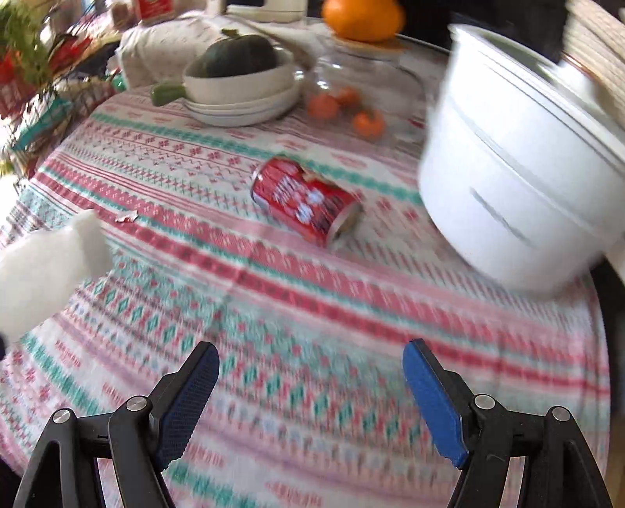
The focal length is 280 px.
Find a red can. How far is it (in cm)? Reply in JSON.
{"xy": [300, 198], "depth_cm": 19.9}
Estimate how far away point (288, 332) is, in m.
0.189
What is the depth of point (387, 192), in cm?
26.4
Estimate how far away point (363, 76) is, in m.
0.245
